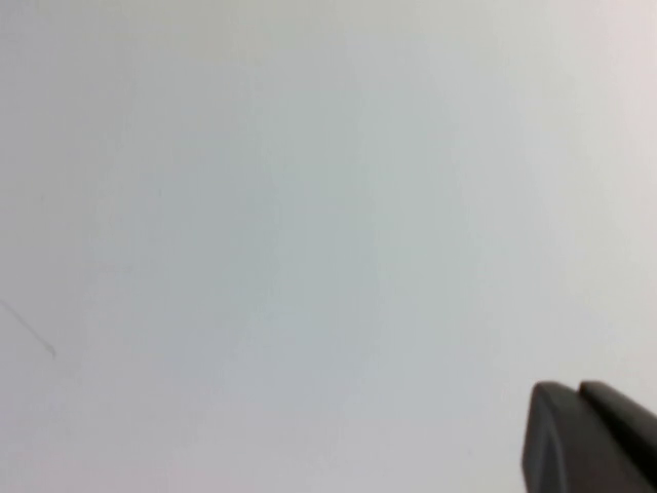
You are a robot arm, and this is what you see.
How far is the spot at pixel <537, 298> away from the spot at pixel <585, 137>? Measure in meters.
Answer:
0.117m
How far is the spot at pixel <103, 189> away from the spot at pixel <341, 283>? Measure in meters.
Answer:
0.173m
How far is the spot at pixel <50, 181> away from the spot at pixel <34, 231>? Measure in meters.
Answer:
0.036m
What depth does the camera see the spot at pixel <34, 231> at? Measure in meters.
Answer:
0.421m
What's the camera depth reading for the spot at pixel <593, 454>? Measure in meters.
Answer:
0.089m
